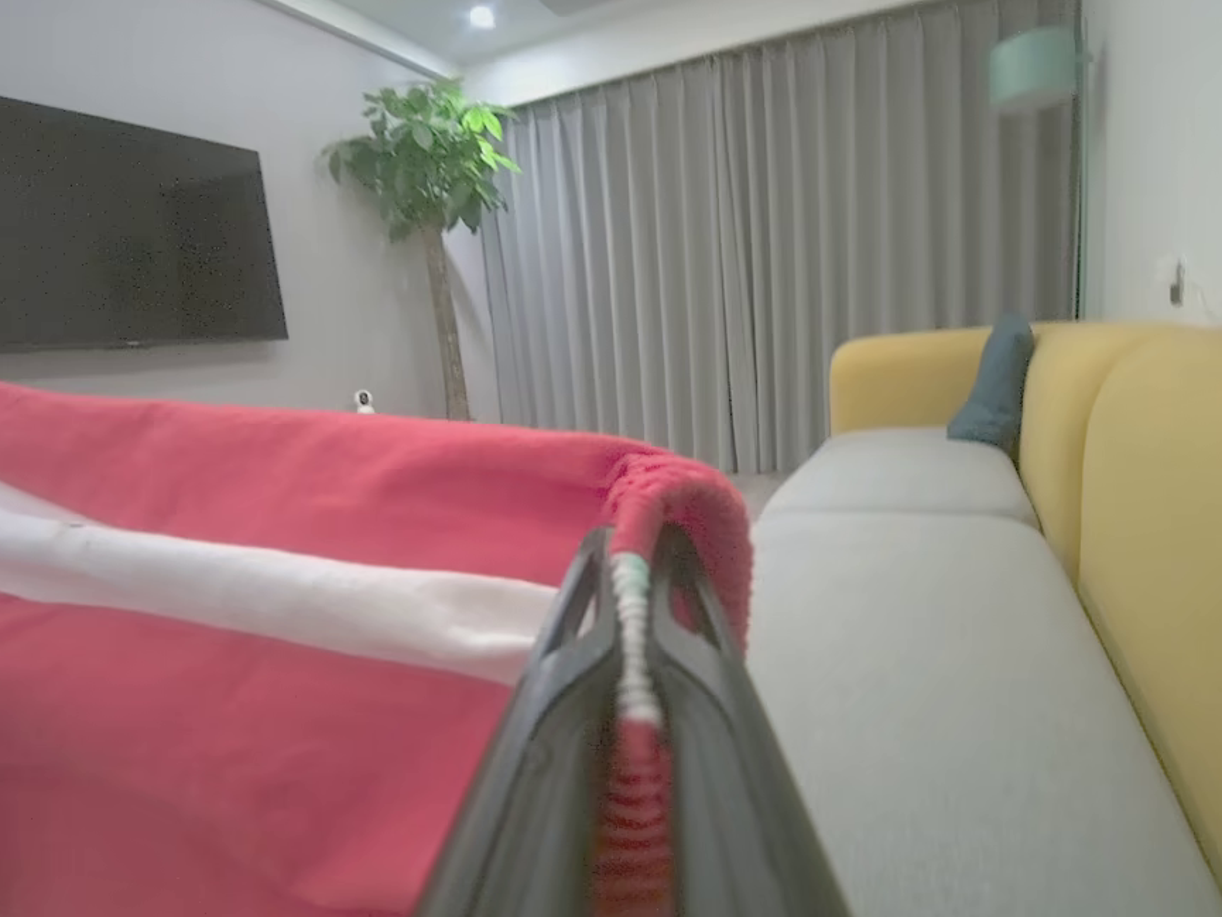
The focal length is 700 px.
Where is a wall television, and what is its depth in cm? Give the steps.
Pixel: (55, 215)
Endpoints: (56, 108), (66, 349)
Size in the image = √((66 − 56)² + (349 − 108)²) = 241 px
True size ≈ 71.8 cm
Distance from the camera = focal length × true size ÷ size in the image = 700 × 71.8 ÷ 241 = 208.5 cm
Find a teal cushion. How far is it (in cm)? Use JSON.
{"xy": [995, 379], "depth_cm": 200.0}
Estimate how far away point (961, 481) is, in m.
1.541
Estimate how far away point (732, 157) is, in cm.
336.2
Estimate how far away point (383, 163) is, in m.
3.101
